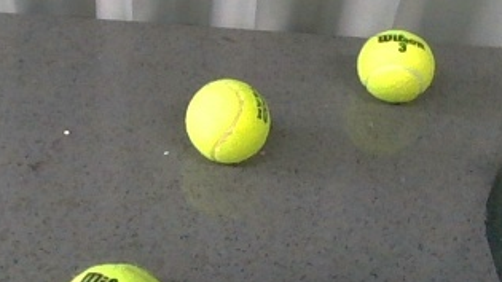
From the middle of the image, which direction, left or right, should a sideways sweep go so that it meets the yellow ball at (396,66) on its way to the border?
right
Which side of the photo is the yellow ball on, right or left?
right
